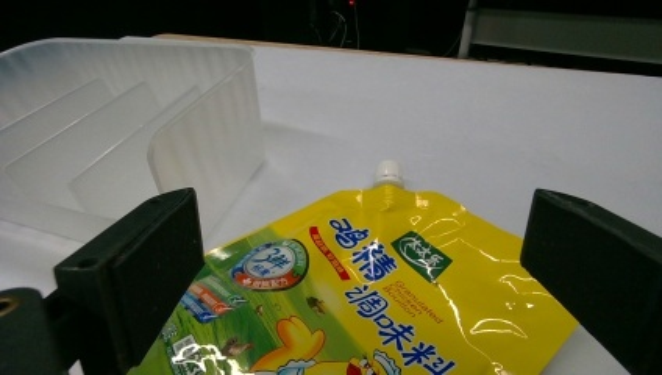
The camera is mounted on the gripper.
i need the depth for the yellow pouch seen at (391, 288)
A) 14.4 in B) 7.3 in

B) 7.3 in

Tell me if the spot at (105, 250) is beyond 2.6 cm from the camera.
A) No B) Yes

B) Yes

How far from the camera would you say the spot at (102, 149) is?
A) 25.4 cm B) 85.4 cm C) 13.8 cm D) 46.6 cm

A) 25.4 cm

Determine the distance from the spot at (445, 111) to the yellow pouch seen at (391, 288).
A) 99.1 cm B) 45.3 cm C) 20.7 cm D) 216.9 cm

C) 20.7 cm

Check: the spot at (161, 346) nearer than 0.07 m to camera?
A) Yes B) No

B) No

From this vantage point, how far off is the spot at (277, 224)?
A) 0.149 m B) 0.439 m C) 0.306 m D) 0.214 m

D) 0.214 m

